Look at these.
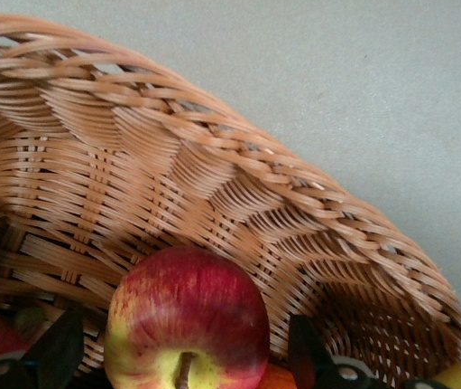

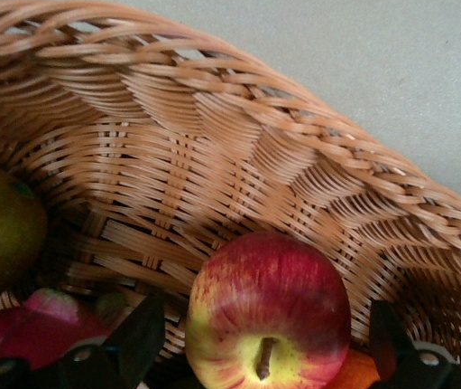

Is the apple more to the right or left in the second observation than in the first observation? right
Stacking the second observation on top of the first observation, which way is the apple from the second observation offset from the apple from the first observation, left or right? right
